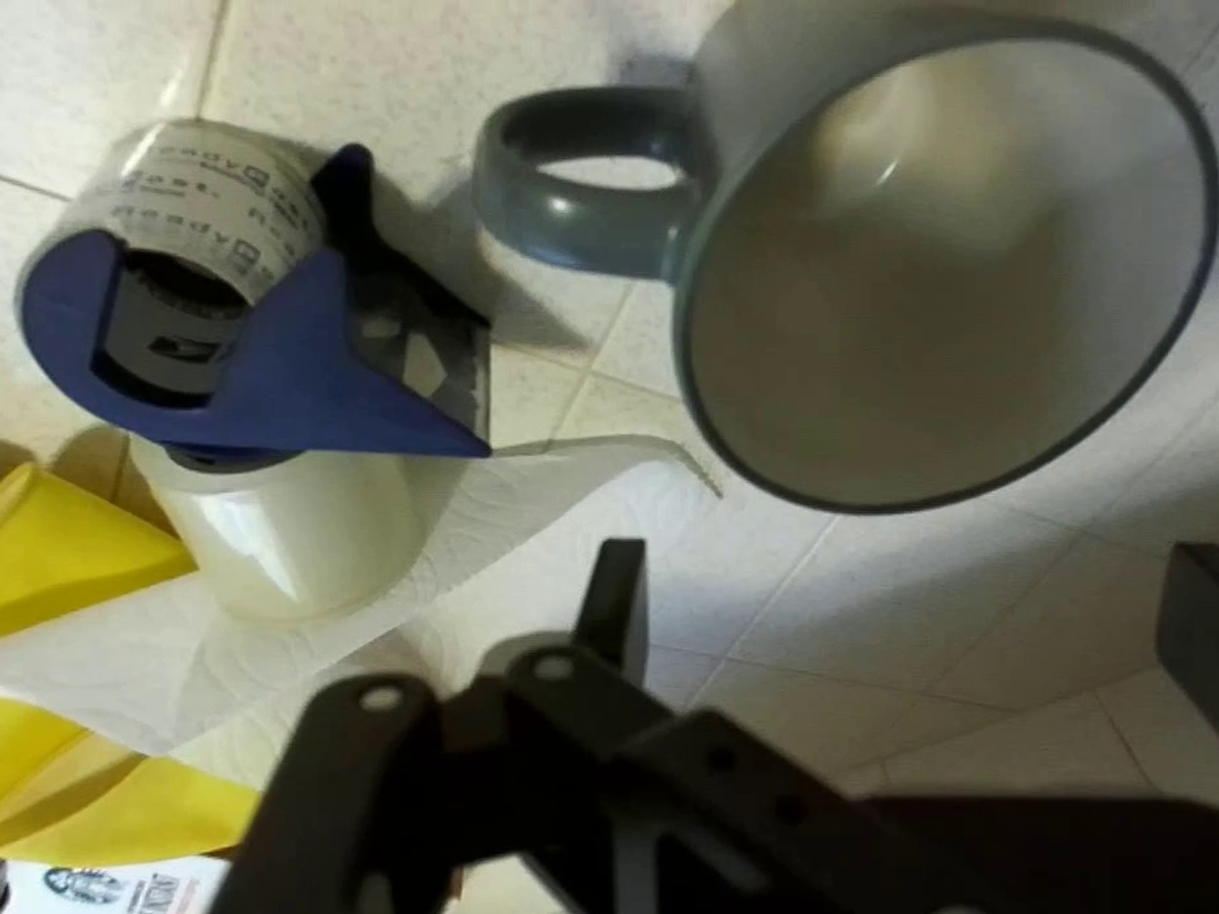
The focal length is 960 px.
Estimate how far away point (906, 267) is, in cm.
23.6
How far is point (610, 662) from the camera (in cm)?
12.3
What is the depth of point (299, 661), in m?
0.243
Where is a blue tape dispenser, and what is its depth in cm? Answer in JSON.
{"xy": [296, 358], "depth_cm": 19.6}
